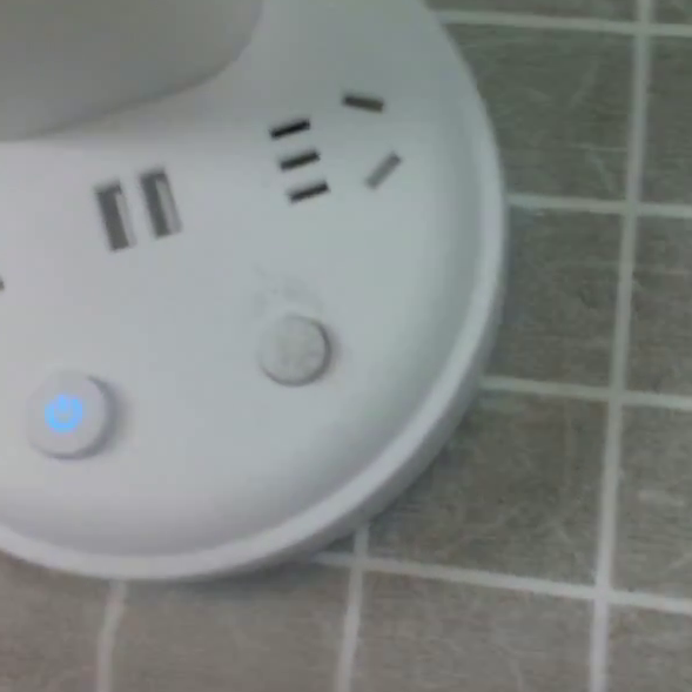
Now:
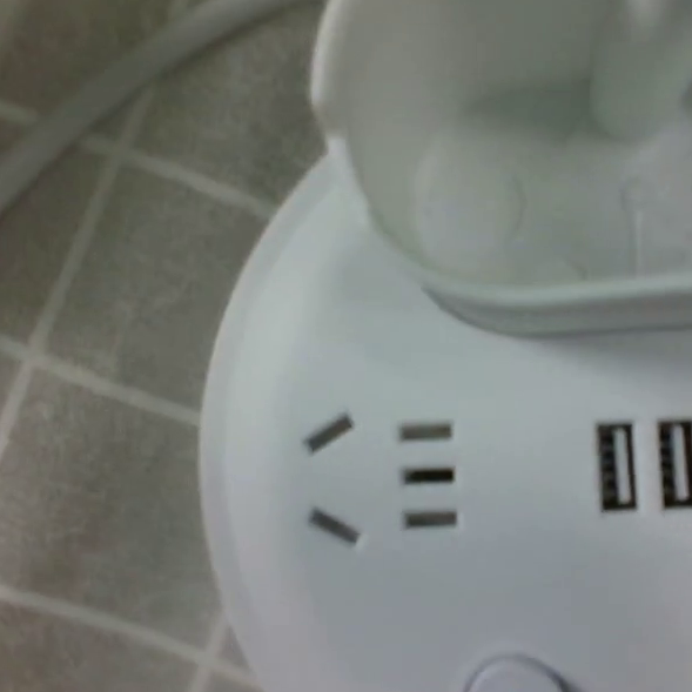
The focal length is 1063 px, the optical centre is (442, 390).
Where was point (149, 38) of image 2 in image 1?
out of view
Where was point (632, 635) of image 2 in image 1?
[149, 335]
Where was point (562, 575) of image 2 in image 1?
[88, 304]
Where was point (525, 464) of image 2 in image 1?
[47, 230]
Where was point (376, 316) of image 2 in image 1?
out of view
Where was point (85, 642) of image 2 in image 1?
out of view
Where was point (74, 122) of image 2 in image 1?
out of view
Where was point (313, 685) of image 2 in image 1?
out of view
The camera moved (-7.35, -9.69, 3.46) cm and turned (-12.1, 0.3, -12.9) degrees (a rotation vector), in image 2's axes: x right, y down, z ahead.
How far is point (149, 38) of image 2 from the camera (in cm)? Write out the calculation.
Same point in image 1: out of view, so can't triangulate
Depth ≈ 17.6 cm
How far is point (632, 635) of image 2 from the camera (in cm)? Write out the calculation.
Same point in image 1: (149, 335)
Lens distortion: small
Corrected for the turn = (149, 335) rotated by (12.1, -0.3, 12.9) degrees = (177, 37)
Parallax in y = 37 - 635 = -598 px
Pixels from centre = 37 - 390 = -353 px
Depth = (focal length * move down - pixels from centre * move ahead) / parallax = (1063 * (-9.69) - (-353) * 3.46) / (-598) = (-10300.47 - (-1221.38)) / (-598) = -9079.09 / (-598) = 15.2 cm
